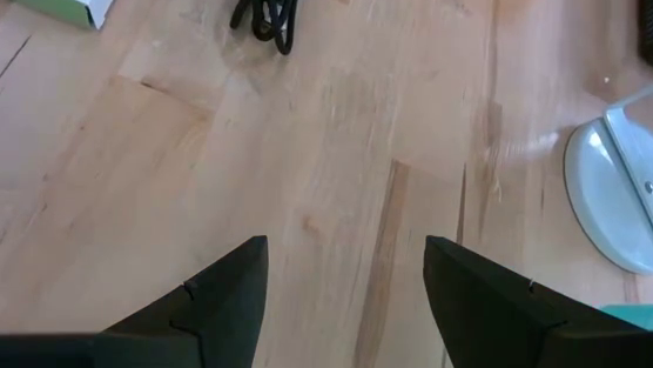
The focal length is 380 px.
Operator: Find the difference in distance from the camera, the surface at (271,73) versus the surface at (114,353). Use cm. Tell me briefly.
Robot: 14.6 centimetres farther.
Operator: How far from the camera would you say the surface at (32,310) is (cm)? Tell me briefly.
Robot: Estimated at 12.3 centimetres.
Operator: Which is at a greater distance from the camera, the surface at (423,34) or the surface at (305,218)? Tell me briefly.
Robot: It would be the surface at (423,34).
Operator: how far between the surface at (271,73) and the surface at (423,34)
Use cm. Tell me briefly.
Robot: Roughly 10.1 centimetres in a straight line.
